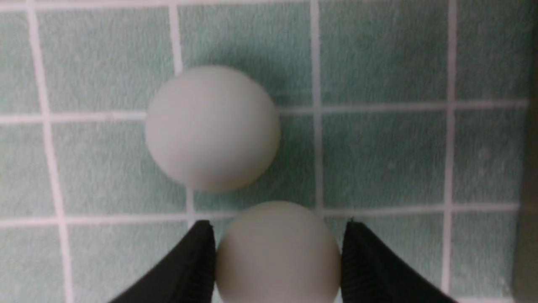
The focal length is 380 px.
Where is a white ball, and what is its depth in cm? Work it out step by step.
Position in the image: (213, 126)
Edge pixels: (145, 128), (279, 128)
Apparent span = 279 − 145 = 134 px
Real span ≈ 4.1 cm
Distance from the camera = focal length × real span ÷ apparent span = 380 × 4.1 ÷ 134 = 11.6 cm
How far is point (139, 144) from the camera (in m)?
0.140
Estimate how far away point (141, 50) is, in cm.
13.6
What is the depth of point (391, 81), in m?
0.139
